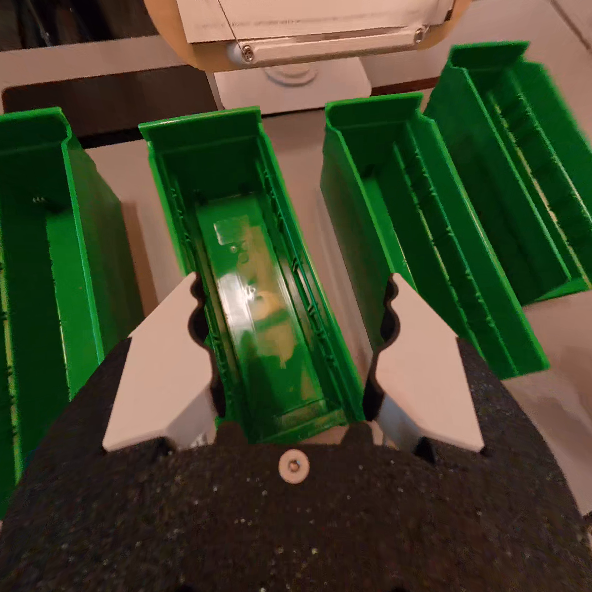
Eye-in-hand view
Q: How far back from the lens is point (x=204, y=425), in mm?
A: In camera coordinates, point (x=204, y=425) has a depth of 70 mm.
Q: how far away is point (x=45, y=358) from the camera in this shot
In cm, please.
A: Seen from the camera, point (x=45, y=358) lies at a depth of 22.9 cm.
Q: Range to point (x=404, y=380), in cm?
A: Looking through the camera, point (x=404, y=380) is about 7.2 cm away.
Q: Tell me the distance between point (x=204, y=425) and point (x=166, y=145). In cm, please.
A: The actual distance between point (x=204, y=425) and point (x=166, y=145) is close to 25.2 cm.
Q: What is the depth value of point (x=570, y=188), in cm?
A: The camera is separated from point (x=570, y=188) by 27.3 cm.
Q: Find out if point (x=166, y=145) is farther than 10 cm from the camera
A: Yes
